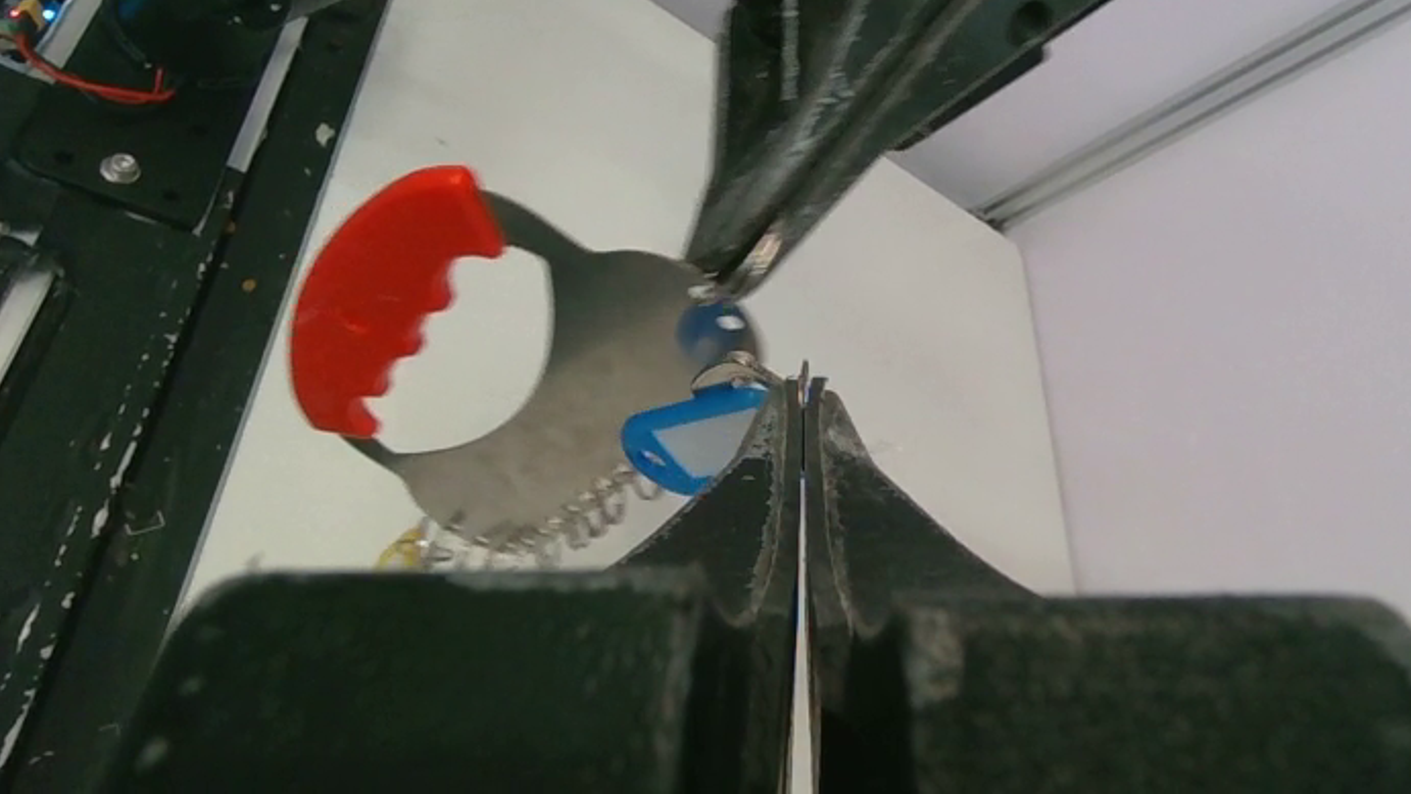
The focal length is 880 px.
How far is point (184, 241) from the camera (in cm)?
40.3
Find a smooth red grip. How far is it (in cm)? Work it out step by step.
Pixel: (423, 223)
Edges: (323, 251), (422, 320)
Span in the image = √((422 - 323)² + (320 - 251)²) = 121 px
Real span ≈ 2.4 cm
Depth = focal length × real span / span in the image = 880 × 2.4 / 121 = 17.5 cm
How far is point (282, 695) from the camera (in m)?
0.030
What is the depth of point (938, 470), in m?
0.756
